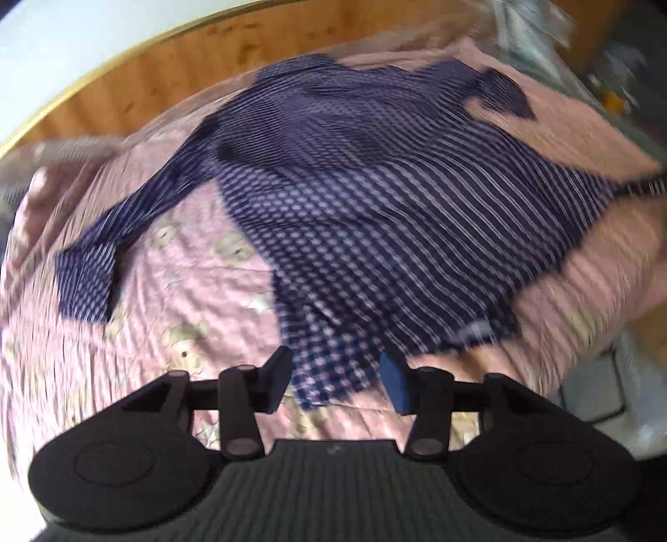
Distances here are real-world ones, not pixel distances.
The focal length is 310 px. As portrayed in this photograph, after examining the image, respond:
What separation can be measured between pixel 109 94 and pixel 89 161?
15.6cm

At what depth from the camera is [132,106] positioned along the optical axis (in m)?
0.464

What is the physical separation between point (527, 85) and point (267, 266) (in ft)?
2.274

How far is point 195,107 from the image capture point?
0.535 metres

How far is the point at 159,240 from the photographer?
32.2 centimetres

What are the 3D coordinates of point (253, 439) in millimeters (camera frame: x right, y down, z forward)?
(-18, 33, 64)

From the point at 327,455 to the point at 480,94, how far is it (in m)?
0.624

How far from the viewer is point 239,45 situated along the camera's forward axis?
46.8cm

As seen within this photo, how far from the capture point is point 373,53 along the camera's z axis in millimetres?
581

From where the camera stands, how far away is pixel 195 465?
52mm

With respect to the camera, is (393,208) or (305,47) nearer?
(393,208)

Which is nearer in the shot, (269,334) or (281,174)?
(269,334)

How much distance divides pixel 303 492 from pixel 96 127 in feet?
2.447

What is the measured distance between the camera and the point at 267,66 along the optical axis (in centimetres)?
53.0

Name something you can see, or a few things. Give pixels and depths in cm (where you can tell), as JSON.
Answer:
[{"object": "pink quilted bed", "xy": [175, 292]}, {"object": "wooden headboard", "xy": [145, 79], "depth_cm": 43.3}]

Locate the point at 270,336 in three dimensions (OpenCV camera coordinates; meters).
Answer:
(-0.049, 0.032, 0.240)

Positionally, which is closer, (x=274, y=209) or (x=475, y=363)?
(x=475, y=363)

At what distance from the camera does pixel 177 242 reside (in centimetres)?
31.4
